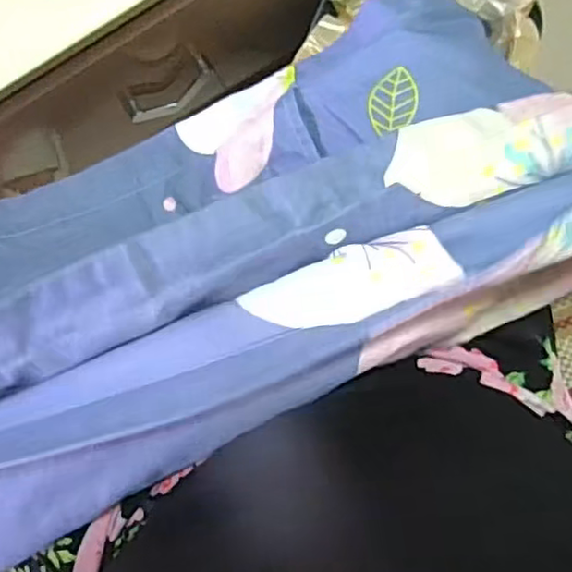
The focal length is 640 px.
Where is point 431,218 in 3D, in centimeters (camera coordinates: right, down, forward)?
(7.5, -3.7, 35.3)

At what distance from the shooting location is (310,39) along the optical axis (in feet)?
2.221

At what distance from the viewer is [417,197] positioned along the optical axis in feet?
1.141

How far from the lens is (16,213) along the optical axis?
1.640ft

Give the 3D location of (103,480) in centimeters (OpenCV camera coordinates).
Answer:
(-11.4, 11.8, 38.2)

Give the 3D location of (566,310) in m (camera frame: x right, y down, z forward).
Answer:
(0.258, 0.022, 0.634)

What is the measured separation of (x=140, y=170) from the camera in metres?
0.548

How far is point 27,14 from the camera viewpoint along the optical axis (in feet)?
1.765

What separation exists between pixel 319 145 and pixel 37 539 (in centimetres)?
33.7

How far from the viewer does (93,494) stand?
15.18 inches

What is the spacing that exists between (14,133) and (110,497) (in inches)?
27.16

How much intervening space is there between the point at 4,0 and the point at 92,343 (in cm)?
36.4

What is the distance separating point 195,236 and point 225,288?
0.114 feet

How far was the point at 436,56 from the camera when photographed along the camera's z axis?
46.7cm

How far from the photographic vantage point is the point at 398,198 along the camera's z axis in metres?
0.347

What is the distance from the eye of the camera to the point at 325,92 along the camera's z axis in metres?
0.482
